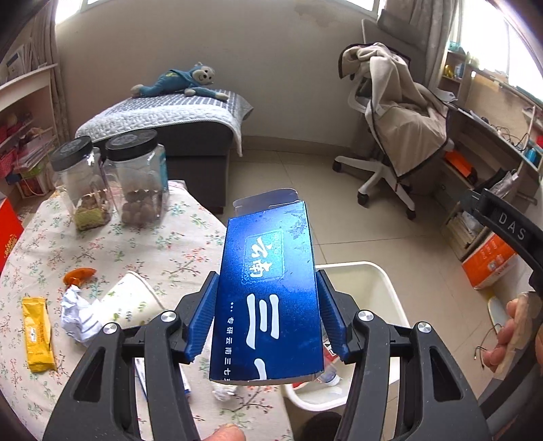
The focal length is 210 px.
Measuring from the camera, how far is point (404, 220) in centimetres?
94.2

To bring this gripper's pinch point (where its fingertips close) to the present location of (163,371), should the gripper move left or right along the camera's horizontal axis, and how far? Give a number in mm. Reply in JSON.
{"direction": "left", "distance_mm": 32}

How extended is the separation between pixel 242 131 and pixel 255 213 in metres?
1.139

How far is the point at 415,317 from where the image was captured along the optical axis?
55.6 centimetres

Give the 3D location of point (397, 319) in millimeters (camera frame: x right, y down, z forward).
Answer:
(221, 160, 278)

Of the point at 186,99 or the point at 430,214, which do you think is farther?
the point at 430,214

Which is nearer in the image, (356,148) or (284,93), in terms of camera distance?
(284,93)

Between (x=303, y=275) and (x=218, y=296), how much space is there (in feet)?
0.155

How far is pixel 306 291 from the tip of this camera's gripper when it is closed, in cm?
3.9

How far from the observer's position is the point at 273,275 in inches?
4.24

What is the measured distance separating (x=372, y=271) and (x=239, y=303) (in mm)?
327

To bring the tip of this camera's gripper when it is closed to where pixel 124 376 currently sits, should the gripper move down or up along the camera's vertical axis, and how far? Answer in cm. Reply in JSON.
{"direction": "down", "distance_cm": 2.2}

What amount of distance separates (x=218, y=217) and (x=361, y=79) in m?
0.987

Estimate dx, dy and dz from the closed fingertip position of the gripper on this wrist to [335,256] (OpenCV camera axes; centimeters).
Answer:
(24.2, 7.9, 57.9)

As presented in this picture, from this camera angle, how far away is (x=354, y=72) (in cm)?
77.8

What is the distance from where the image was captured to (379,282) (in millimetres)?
338

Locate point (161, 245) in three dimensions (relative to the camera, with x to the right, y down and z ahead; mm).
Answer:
(-176, 33, 314)

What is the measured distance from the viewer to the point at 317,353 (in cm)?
7.6

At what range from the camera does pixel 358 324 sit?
7.1cm

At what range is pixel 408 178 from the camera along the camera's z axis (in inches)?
44.45

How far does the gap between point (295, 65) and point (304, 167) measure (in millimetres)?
601

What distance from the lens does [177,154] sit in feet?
1.813

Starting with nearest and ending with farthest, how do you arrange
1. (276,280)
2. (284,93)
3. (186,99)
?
(276,280)
(186,99)
(284,93)

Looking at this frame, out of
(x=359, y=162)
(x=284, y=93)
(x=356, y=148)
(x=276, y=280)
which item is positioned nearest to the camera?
(x=276, y=280)

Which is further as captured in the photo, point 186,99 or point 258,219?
point 186,99

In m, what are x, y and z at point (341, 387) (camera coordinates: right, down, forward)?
(0.164, 0.362, 0.339)

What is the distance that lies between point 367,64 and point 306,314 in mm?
1070
